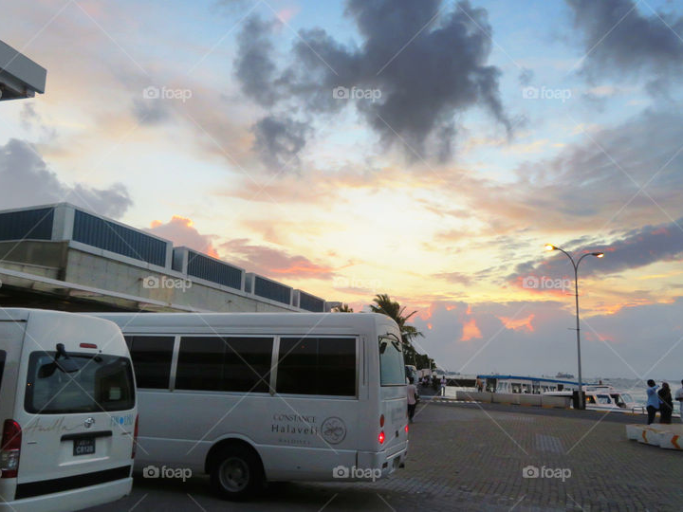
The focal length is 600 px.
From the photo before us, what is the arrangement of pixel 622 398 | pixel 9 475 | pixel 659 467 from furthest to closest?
pixel 622 398 > pixel 659 467 > pixel 9 475

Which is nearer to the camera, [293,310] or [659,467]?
[659,467]

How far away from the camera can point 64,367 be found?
6.55 meters

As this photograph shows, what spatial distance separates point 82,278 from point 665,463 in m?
20.1

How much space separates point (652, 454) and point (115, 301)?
1543 cm

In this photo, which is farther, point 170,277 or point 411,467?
point 170,277

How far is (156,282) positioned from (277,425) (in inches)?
795

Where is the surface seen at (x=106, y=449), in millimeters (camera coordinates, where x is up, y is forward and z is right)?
(-2231, 6909, -2701)

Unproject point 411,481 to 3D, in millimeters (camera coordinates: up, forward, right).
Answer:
(-4077, 10897, 1260)

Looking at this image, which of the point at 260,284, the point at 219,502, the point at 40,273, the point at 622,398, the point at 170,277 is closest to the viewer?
the point at 219,502

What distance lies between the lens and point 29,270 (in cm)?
2018

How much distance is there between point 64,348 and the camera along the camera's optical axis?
6.55 meters

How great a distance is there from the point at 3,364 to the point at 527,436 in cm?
1685

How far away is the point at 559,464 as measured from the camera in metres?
13.6

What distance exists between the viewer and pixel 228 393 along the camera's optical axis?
9.27m

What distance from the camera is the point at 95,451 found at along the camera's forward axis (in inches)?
266

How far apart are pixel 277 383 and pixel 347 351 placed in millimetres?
1204

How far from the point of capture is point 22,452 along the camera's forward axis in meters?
5.89

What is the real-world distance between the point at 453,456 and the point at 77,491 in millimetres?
9895

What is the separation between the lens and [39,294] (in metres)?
16.2

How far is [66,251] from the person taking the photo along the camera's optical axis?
73.1 ft

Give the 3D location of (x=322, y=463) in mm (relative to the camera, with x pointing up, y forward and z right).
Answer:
(-2947, 8553, -278)

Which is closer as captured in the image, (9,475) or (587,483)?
(9,475)
